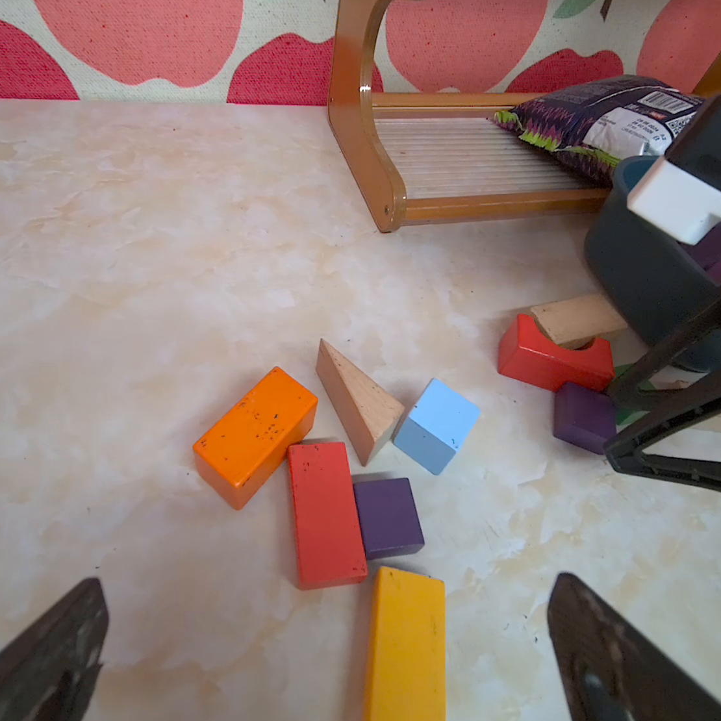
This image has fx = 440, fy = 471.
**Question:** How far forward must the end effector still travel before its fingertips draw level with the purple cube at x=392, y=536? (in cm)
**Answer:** Estimated 8.0 centimeters.

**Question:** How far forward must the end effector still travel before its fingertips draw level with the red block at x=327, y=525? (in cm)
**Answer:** Estimated 8.1 centimeters.

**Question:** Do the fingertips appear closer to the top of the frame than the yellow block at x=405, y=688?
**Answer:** Yes.

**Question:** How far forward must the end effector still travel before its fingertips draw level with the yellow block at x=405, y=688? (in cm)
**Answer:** Estimated 3.1 centimeters.

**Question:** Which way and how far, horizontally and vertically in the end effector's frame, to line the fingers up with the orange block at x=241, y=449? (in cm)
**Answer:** Shift 3.7 centimeters to the left and 4.2 centimeters down.

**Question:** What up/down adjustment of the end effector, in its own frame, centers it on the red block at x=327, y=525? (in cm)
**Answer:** The gripper's vertical error to the red block at x=327, y=525, expressed in its own frame, is 6.9 centimeters down.

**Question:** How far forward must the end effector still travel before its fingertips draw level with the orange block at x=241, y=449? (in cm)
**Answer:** Estimated 9.7 centimeters.

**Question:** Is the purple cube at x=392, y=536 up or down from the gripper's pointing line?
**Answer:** In the gripper's frame, pointing straight at the purple cube at x=392, y=536 requires the gripper to move down.

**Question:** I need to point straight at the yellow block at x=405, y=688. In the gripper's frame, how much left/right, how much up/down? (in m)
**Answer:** The sideways and vertical offset from the gripper's axis to the yellow block at x=405, y=688 is 0.032 meters to the right and 0.096 meters down.

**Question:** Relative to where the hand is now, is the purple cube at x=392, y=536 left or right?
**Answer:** I'd say right.

